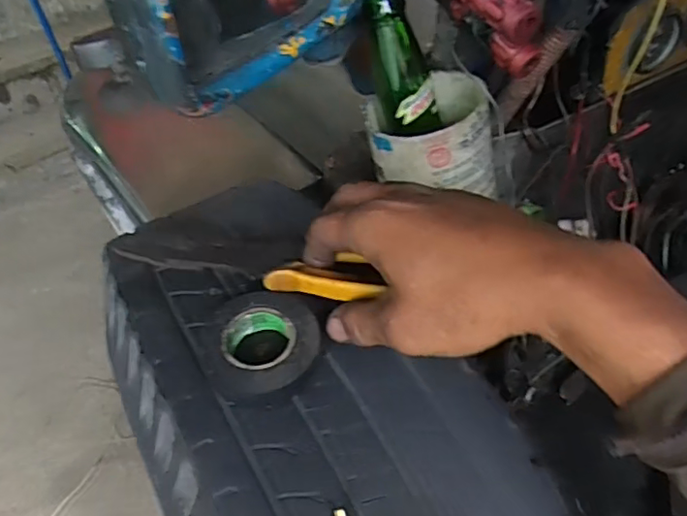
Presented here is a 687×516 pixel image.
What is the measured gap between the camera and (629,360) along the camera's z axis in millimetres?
208

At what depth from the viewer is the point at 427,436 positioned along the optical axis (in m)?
0.30

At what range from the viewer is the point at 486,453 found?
296 millimetres

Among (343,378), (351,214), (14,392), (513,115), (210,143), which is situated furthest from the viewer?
(210,143)

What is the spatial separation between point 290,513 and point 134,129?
2.12 meters

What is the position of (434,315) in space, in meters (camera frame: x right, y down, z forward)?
(0.039, 0.025, 0.248)

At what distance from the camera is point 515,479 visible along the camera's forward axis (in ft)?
0.95

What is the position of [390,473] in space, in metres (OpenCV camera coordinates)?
(0.024, 0.107, 0.288)

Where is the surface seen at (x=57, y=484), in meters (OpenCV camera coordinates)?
(-0.766, 0.606, 1.556)

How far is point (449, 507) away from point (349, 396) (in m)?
0.07

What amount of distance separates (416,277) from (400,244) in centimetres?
1.6

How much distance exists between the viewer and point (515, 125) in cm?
49.6

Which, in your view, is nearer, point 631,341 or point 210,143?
point 631,341

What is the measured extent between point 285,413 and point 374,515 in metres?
0.07

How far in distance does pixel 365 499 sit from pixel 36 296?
1.91 m

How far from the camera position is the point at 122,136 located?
2.17 m

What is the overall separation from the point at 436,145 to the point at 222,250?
0.15 metres

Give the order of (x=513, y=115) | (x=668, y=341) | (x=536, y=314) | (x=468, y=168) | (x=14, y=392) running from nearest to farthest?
(x=668, y=341) → (x=536, y=314) → (x=468, y=168) → (x=513, y=115) → (x=14, y=392)

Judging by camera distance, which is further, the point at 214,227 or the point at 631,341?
the point at 214,227

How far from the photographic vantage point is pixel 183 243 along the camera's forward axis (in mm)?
377

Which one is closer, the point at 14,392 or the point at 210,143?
the point at 14,392

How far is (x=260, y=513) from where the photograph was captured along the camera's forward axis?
27.3 cm

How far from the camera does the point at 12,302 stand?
1877 millimetres
